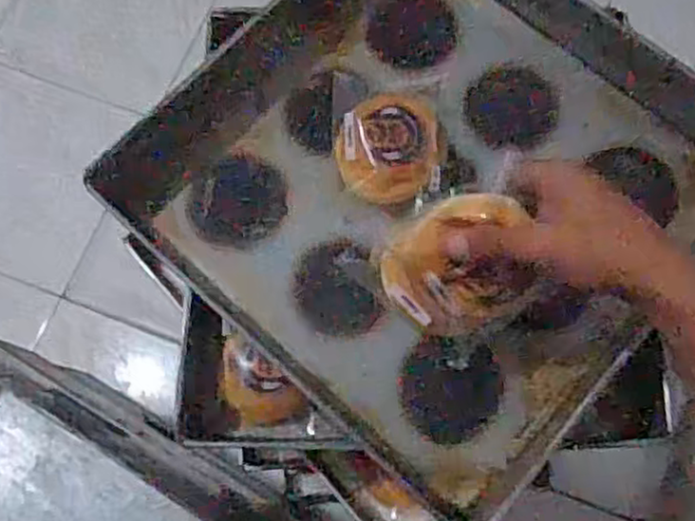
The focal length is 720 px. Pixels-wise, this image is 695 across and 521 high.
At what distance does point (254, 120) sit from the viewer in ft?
2.137

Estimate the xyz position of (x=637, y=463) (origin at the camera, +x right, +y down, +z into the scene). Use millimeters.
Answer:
(207, 145, 512)

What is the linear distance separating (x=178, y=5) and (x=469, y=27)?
1.112m

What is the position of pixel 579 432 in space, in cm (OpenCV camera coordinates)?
(17.4, 12.9, 53.9)

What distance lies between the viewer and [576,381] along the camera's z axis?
544 mm

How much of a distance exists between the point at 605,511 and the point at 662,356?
120 millimetres

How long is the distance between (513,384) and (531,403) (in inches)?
0.77

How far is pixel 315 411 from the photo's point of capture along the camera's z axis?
2.124 feet

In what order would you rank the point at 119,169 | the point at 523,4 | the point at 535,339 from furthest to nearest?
the point at 523,4
the point at 119,169
the point at 535,339

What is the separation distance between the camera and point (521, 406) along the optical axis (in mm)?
561

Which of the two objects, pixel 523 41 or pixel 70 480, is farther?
pixel 70 480

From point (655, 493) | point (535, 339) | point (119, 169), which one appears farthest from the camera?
point (119, 169)

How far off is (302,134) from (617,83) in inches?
11.58

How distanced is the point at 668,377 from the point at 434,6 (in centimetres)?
41.3

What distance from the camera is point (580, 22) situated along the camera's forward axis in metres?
0.668

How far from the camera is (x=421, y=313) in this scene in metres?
0.595

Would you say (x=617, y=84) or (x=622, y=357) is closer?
(x=622, y=357)

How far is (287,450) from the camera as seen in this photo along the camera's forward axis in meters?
0.648

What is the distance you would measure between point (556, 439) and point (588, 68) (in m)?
0.347

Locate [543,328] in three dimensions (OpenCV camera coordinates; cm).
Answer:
(15.2, 5.3, 55.7)

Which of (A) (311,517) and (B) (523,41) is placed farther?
(B) (523,41)

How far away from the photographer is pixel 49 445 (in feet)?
2.784

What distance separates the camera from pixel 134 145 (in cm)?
62.3
